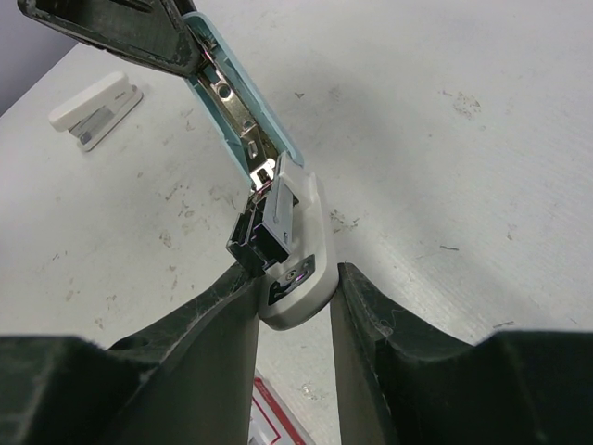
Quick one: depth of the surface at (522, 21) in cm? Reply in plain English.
The camera is 33.5 cm from the surface at (522, 21).
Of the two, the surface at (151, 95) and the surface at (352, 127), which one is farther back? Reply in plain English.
The surface at (151, 95) lies farther out.
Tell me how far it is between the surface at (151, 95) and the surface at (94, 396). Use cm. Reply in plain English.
It's about 52.9 cm.
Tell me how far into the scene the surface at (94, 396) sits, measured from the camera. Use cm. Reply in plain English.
About 4.0 cm.
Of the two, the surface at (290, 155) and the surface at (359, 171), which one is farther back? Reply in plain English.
the surface at (359, 171)
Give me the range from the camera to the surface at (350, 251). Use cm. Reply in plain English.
Close to 31.0 cm.
